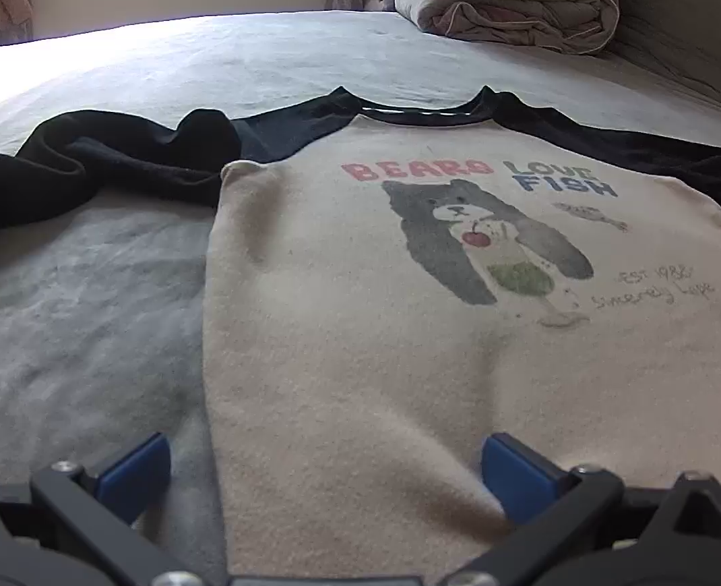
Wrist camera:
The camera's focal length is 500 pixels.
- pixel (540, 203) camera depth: 30.2 cm
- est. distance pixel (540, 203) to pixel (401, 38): 75.7 cm
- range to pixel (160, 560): 6.3 cm
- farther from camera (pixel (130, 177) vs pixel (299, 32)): pixel (299, 32)
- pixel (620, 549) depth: 6.3 cm
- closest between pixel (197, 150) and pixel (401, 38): pixel (197, 150)
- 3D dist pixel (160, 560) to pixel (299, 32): 104.2 cm
